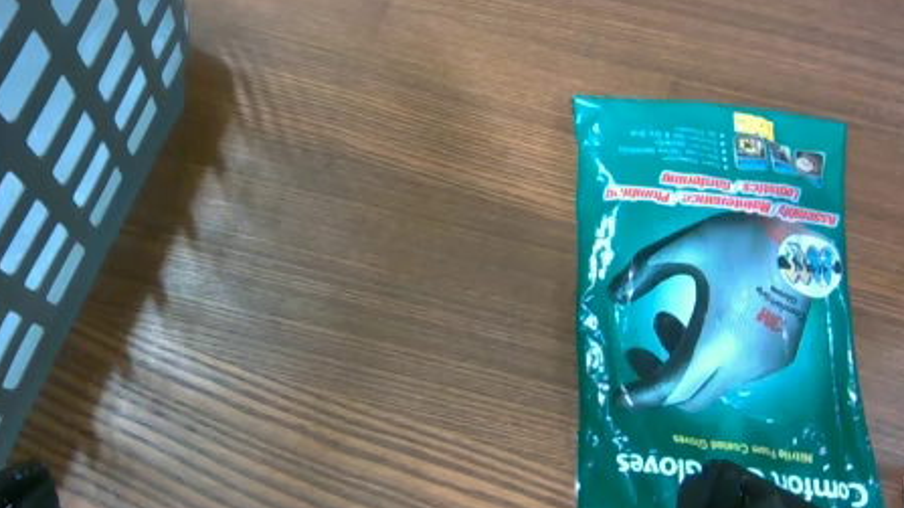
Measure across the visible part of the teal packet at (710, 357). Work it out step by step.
Real size: about 12.4 cm
Edge pixels: (582, 361), (853, 354)
Size in the image = sqrt((853 - 582)^2 + (361 - 354)^2) = 271 px
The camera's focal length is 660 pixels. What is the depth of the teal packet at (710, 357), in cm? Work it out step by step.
Distance from the camera = focal length * real size / size in the image = 660 * 12.4 / 271 = 30.2 cm
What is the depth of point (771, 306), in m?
0.302
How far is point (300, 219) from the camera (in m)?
0.332
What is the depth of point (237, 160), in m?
0.342
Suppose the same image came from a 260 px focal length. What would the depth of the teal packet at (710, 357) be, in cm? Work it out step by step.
Distance from the camera = focal length * real size / size in the image = 260 * 12.4 / 271 = 11.9 cm
